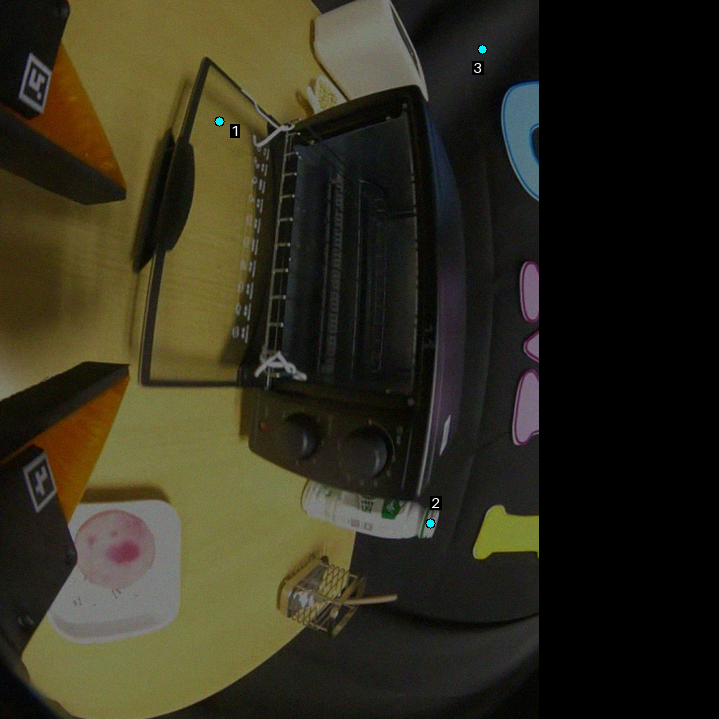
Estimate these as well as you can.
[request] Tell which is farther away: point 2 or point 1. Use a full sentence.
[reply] Of the two, point 2 and point 1, the farther is point 2.
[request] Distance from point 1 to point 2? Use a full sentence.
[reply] Point 2 and point 1 are 50.8 centimetres apart.
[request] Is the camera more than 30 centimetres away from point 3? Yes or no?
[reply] yes
